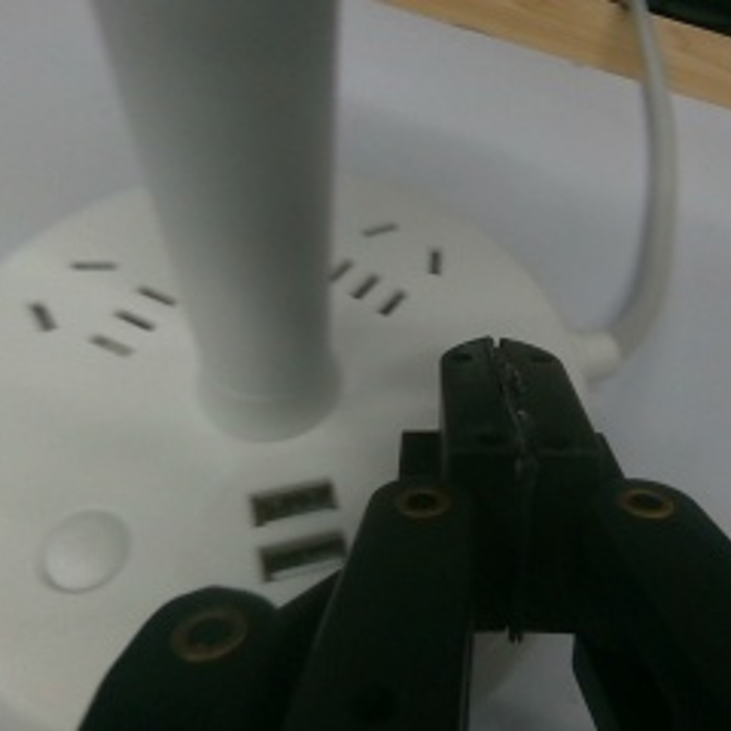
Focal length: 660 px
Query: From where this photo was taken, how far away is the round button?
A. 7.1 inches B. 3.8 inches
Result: B. 3.8 inches
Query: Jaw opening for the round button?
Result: 0.5 inches
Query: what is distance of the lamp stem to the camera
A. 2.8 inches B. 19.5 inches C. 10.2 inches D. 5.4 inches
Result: A. 2.8 inches
